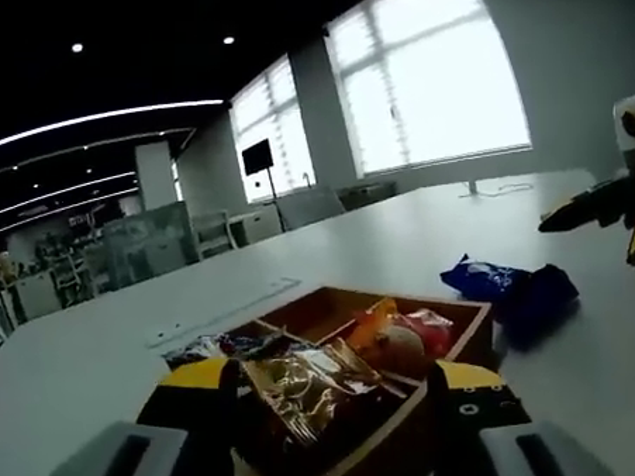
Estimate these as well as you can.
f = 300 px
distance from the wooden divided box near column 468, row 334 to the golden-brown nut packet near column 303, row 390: 117 millimetres
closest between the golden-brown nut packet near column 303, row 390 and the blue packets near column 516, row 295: the golden-brown nut packet
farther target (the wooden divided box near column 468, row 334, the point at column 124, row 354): the point at column 124, row 354
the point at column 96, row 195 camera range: 4649 millimetres
